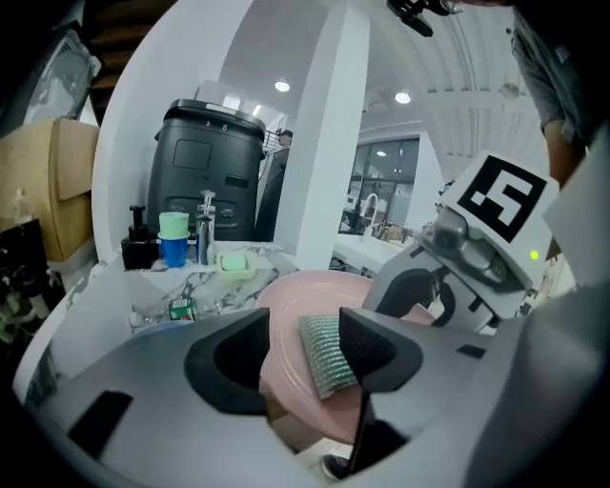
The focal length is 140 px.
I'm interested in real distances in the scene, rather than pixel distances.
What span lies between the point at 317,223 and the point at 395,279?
465mm

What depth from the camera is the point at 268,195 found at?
103.9cm

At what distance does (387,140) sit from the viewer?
4515 mm

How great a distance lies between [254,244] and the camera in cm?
44.2

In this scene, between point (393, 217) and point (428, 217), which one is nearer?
point (428, 217)

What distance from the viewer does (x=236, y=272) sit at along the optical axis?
0.995 feet

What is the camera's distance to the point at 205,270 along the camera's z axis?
0.299m

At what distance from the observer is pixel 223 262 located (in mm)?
315

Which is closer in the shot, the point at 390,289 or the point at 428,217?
the point at 390,289

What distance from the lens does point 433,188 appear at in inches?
138.43

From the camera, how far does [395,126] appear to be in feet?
12.648

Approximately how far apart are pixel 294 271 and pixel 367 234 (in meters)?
0.881

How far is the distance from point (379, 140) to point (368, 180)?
173.5 cm

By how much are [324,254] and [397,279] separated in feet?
1.737

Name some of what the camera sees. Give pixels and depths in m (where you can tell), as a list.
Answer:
- faucet (206, 223): 0.293 m
- scrubber (325, 354)
- black bin (206, 172): 0.530 m
- plate (295, 306)

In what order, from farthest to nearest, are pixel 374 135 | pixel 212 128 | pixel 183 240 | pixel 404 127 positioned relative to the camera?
pixel 374 135 > pixel 404 127 > pixel 212 128 > pixel 183 240

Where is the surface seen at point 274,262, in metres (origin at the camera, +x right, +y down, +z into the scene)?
(-0.086, 0.061, 0.416)

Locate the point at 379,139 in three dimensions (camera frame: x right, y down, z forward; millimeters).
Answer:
(3002, -4066, 4630)
